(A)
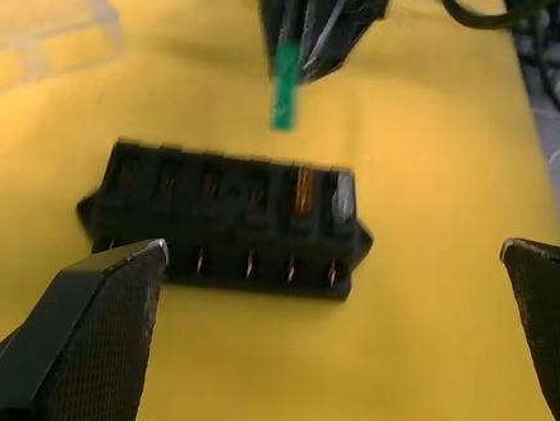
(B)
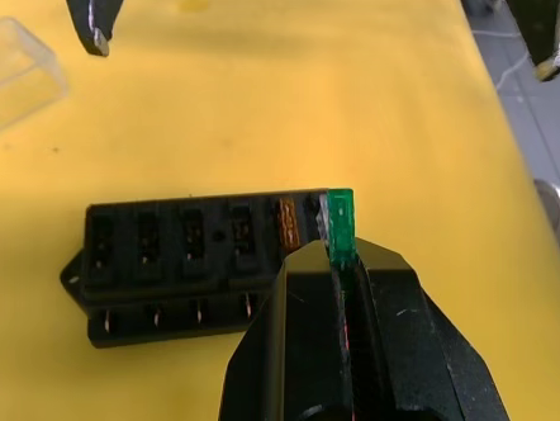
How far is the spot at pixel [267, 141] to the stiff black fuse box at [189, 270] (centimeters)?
9.3 cm.

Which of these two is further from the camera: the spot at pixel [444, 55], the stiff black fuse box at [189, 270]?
The spot at pixel [444, 55].

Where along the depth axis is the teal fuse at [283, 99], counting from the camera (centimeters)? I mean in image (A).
10.8 cm.

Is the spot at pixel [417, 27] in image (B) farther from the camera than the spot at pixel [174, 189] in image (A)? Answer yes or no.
Yes.

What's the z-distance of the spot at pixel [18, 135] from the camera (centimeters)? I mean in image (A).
21.1 cm.

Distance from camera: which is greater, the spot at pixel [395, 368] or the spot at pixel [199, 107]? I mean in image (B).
The spot at pixel [199, 107].

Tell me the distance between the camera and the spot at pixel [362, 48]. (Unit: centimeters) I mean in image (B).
27.7 cm.

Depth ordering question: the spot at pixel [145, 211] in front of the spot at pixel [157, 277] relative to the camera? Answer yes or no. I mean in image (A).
No.

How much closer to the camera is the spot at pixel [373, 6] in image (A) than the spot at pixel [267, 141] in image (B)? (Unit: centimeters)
10.8 cm.

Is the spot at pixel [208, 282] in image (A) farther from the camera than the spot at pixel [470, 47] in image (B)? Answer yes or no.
No.

